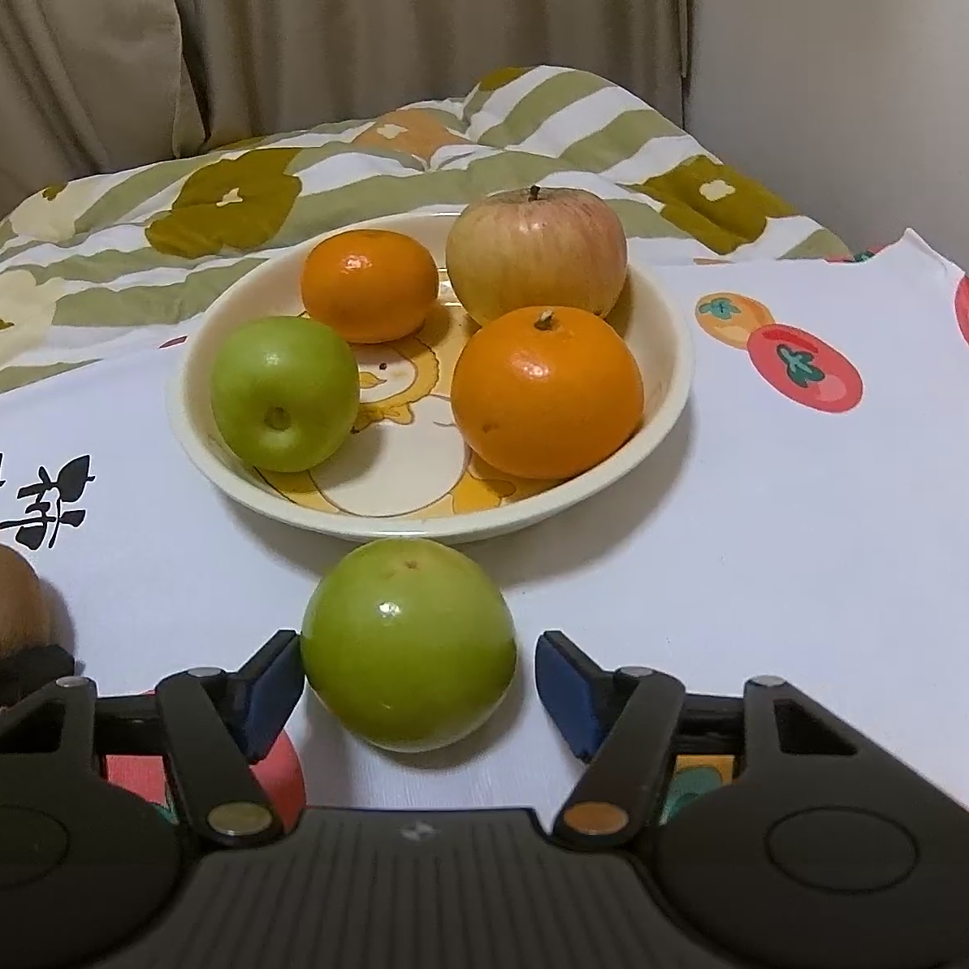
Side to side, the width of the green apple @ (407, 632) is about 4.7 cm.
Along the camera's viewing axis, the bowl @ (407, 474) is 21.3 cm out.
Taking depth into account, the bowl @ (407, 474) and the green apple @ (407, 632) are 10.2 cm apart.
